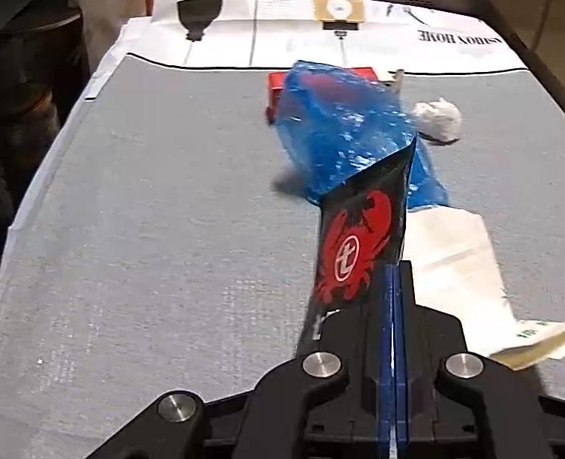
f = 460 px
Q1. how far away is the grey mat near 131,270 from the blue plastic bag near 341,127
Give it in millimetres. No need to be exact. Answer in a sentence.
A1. The vector from the blue plastic bag near 341,127 to the grey mat near 131,270 has a length of 158 mm.

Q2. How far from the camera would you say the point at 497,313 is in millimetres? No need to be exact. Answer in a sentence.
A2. The distance from the camera to the point at 497,313 is 243 mm.

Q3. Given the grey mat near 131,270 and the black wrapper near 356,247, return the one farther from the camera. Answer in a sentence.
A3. In this photo, of the grey mat near 131,270 and the black wrapper near 356,247, the more distant one is the grey mat.

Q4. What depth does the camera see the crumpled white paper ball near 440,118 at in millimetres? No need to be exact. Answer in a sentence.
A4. The crumpled white paper ball near 440,118 is at a depth of 348 mm.

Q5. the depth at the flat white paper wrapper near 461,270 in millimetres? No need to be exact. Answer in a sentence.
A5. Measured from the camera, the flat white paper wrapper near 461,270 is 249 mm away.

